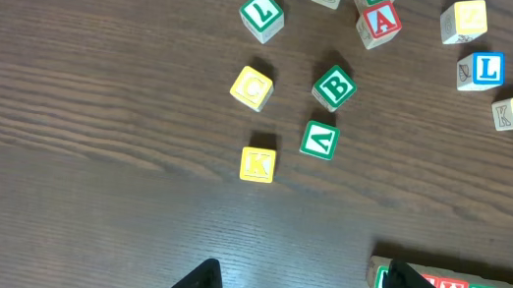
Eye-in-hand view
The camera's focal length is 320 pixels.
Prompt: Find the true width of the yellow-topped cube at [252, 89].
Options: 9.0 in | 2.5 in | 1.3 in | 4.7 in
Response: 1.3 in

